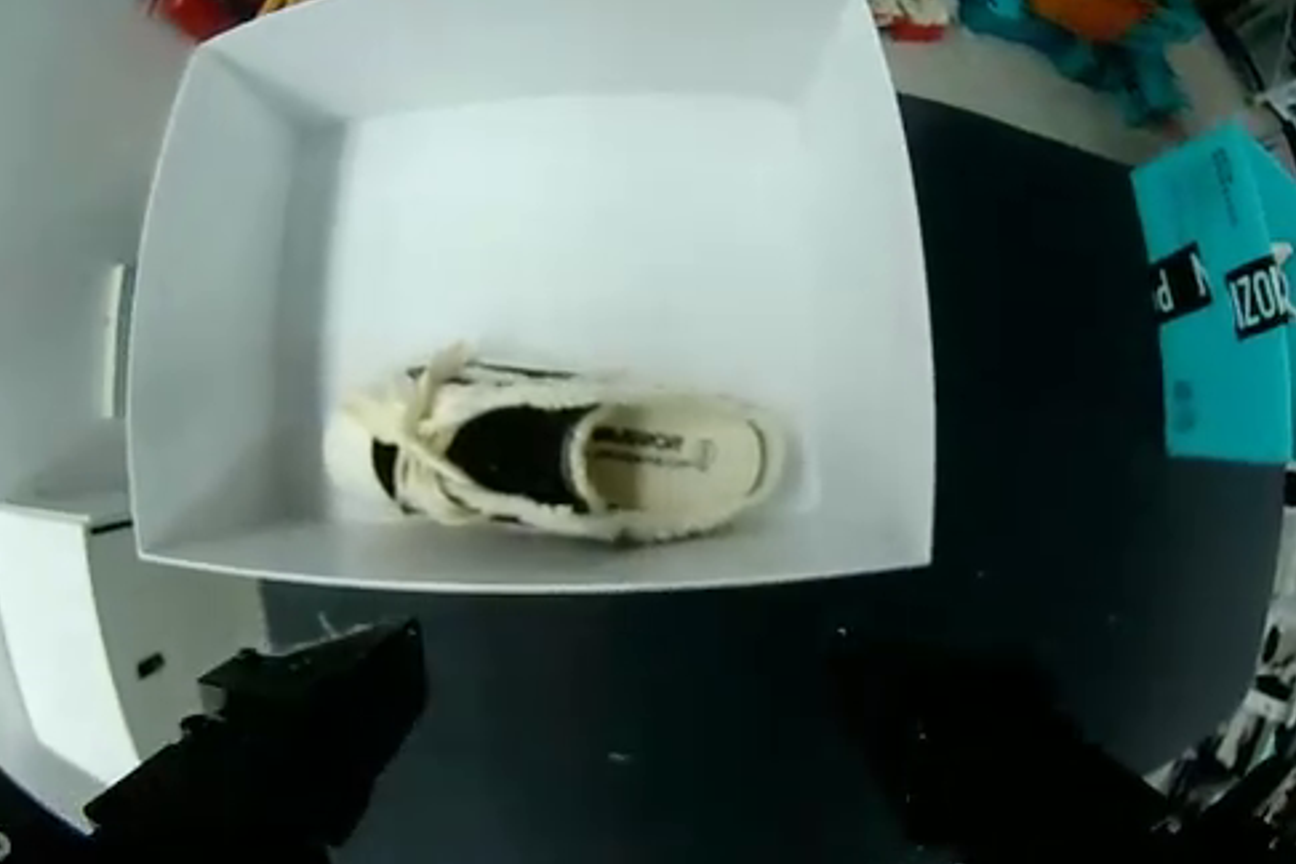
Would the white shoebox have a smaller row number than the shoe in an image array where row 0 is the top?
Yes
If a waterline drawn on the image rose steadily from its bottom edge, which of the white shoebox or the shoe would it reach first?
The shoe
